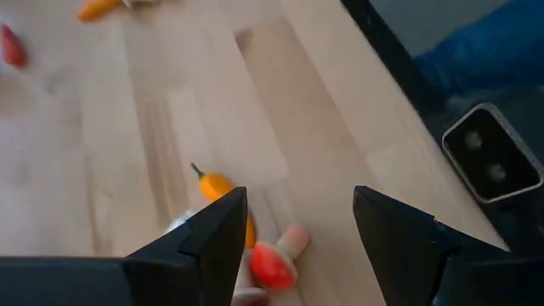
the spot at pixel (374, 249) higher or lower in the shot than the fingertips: lower
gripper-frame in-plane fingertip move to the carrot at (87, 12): left 18.8 cm and up 9.5 cm
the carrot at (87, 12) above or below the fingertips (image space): above
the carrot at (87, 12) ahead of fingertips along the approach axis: 19.4 cm
